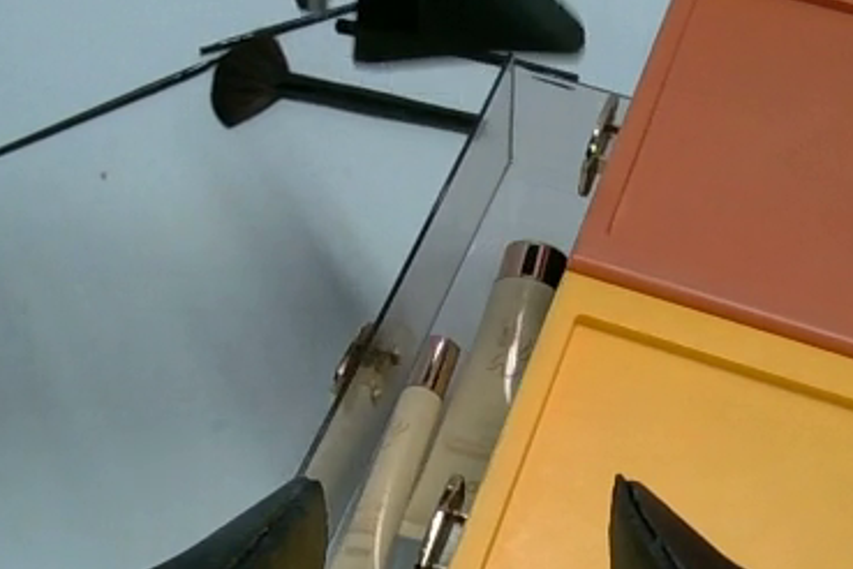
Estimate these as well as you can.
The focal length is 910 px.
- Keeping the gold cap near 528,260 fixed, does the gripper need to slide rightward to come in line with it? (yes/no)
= Yes
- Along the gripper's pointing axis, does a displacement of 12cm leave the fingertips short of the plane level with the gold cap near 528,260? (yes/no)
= Yes
